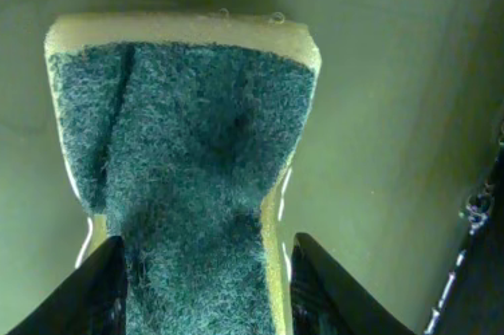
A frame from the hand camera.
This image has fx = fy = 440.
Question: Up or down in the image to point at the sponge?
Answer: up

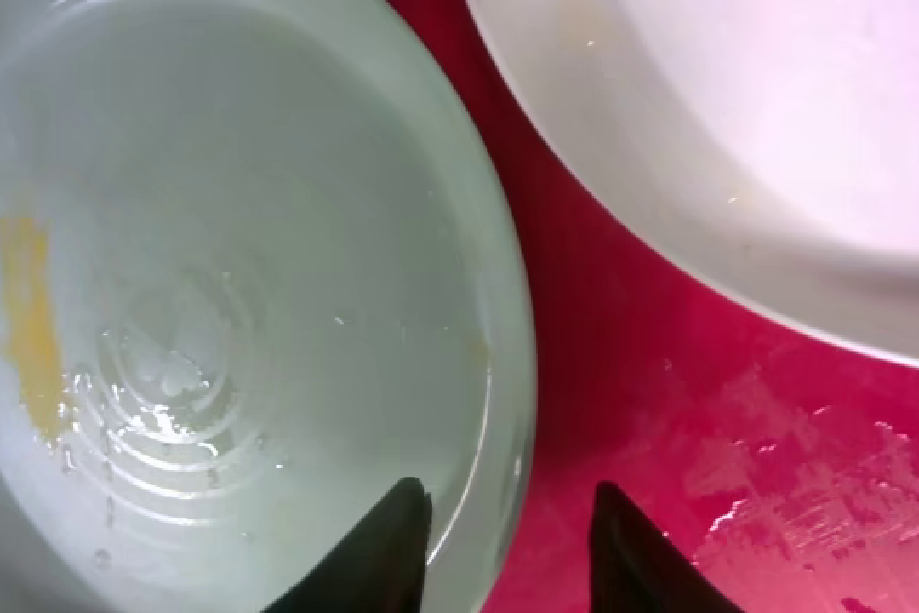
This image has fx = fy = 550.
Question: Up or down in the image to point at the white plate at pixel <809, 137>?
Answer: up

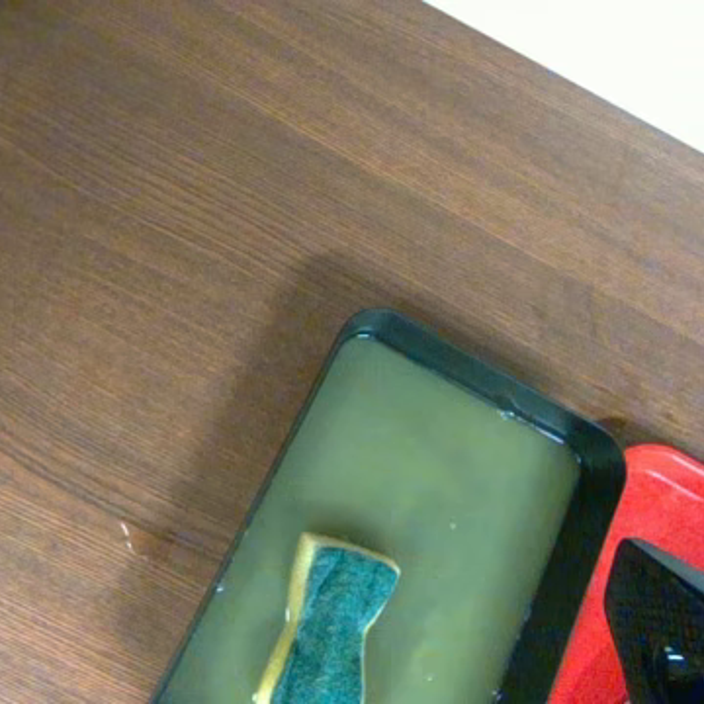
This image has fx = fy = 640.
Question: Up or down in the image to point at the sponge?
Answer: down

